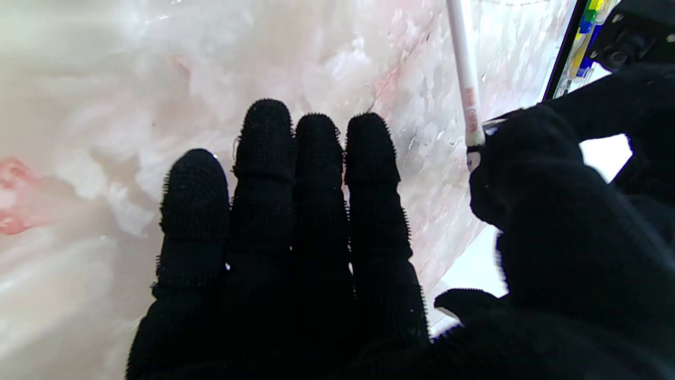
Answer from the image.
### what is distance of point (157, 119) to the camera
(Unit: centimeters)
Point (157, 119) sits about 13.4 centimeters away.

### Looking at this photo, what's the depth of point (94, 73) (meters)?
Close to 0.113 meters.

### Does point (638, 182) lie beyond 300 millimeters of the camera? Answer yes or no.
No

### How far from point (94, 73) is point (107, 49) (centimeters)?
The distance is about 1.1 centimeters.

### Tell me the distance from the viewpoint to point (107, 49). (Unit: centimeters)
About 11.3 centimeters from the camera.

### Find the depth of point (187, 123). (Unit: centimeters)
Approximately 14.4 centimeters.

